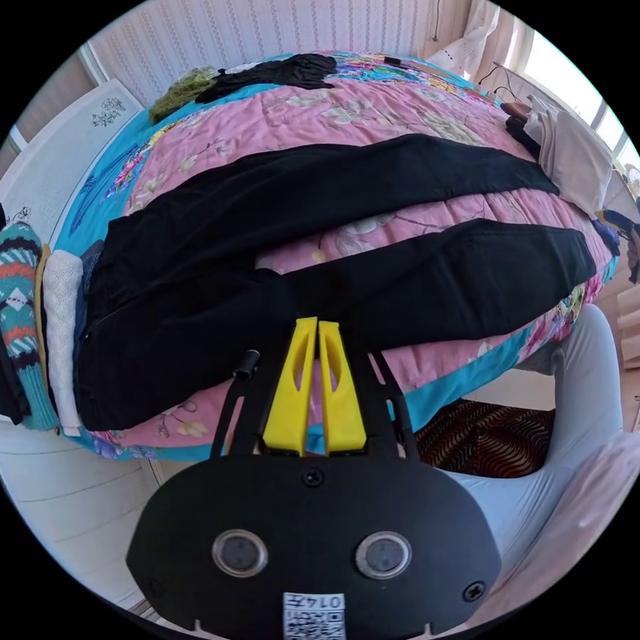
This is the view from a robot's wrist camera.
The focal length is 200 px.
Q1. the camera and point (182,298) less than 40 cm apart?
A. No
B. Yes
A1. B. Yes

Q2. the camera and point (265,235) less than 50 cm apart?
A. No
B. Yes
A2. B. Yes

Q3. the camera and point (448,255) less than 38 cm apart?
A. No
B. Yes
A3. B. Yes

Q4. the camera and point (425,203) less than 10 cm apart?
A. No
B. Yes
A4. A. No

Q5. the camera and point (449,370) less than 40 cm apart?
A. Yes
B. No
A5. A. Yes

